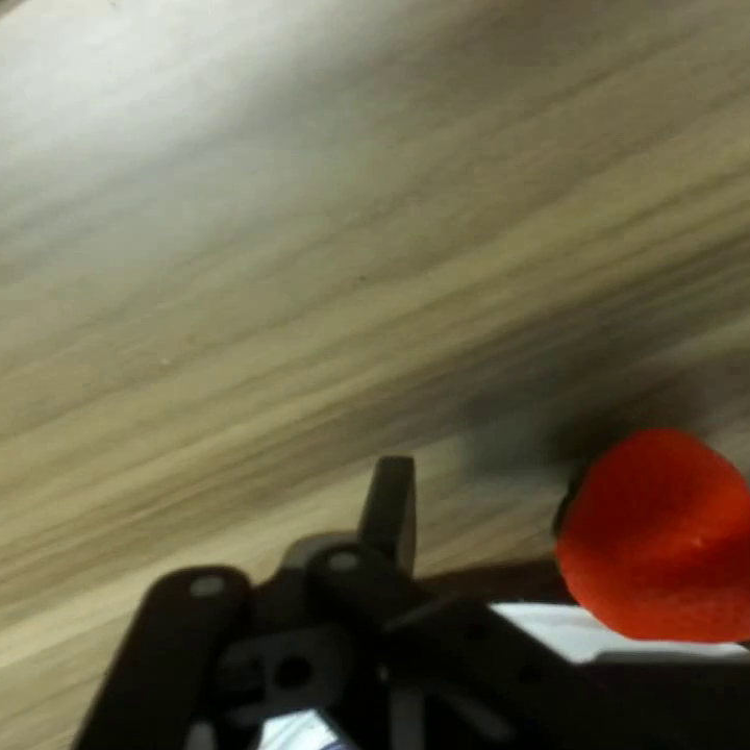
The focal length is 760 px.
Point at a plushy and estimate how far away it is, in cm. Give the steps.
Position in the image: (673, 542)
Edges: (623, 438), (695, 641)
Span in the image = √((695 - 623)² + (641 - 438)²) = 215 px
Real span ≈ 4.2 cm
Depth = focal length × real span / span in the image = 760 × 4.2 / 215 = 14.8 cm
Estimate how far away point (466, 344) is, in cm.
17.2
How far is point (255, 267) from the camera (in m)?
0.166
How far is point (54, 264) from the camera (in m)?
0.166
